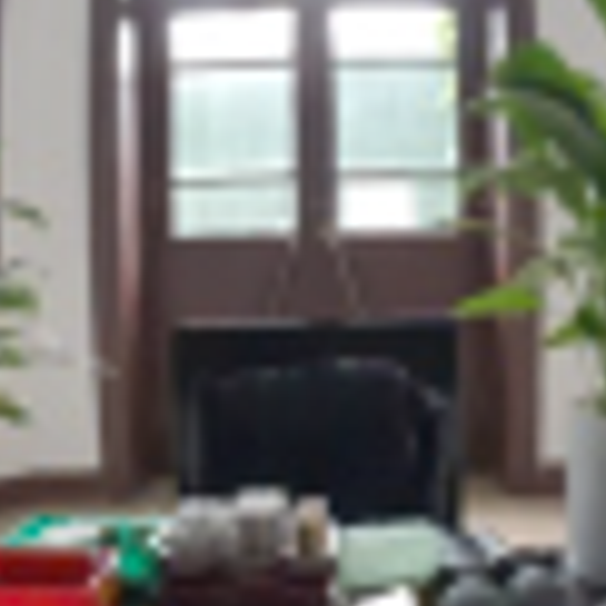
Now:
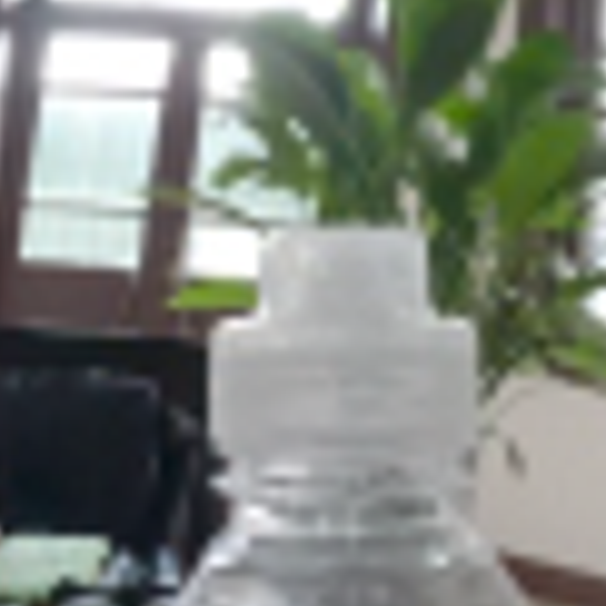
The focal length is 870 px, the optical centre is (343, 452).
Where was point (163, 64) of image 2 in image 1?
[287, 32]
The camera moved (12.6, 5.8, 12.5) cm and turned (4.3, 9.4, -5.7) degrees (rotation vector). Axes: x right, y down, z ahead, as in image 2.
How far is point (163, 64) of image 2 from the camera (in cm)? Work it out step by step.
Same point in image 1: (287, 32)
Lens distortion: too large to triangulate
Depth by eye ≈ 339.0 cm
